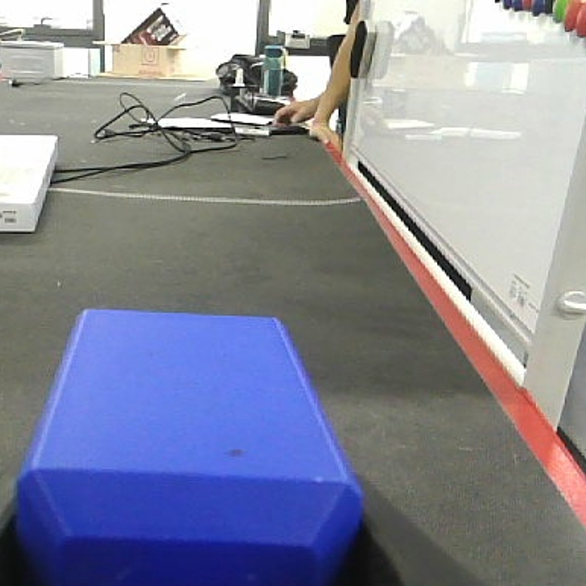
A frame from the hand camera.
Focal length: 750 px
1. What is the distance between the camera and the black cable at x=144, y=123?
The black cable at x=144, y=123 sits 83 inches from the camera.
